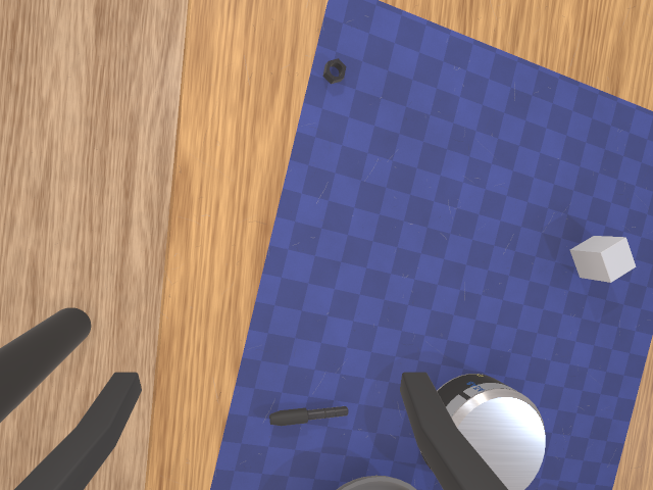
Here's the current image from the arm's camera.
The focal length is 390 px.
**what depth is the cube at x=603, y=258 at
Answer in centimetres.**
Approximately 30.6 cm

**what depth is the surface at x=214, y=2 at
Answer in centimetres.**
Approximately 23.4 cm

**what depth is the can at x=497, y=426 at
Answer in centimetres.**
Approximately 27.6 cm

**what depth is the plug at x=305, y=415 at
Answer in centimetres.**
Approximately 26.1 cm

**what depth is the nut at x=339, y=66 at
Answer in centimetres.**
Approximately 25.7 cm

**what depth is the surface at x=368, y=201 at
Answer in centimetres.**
Approximately 27.4 cm

